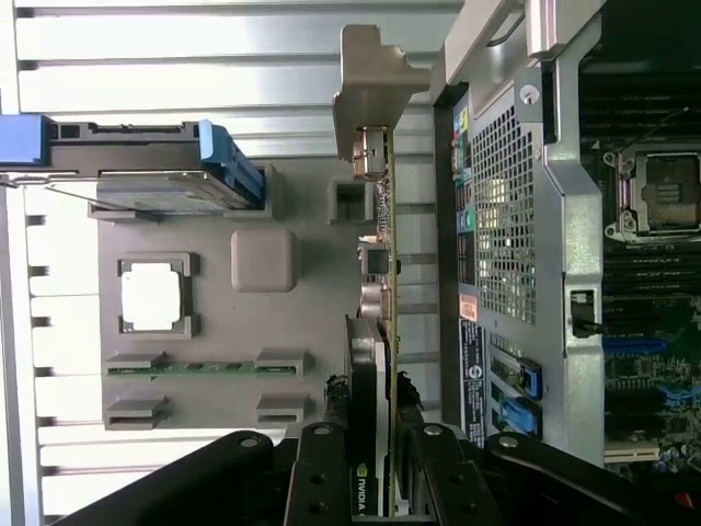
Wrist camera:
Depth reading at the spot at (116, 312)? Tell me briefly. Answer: Somewhere near 33.3 centimeters.
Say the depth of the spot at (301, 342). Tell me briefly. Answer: 34.1 centimeters or so.
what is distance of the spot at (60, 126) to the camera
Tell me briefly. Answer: It's 18.4 centimeters away.
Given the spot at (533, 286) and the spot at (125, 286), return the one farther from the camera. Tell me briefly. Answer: The spot at (125, 286) is the farther one.
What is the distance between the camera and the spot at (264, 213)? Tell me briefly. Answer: Close to 29.7 centimeters.
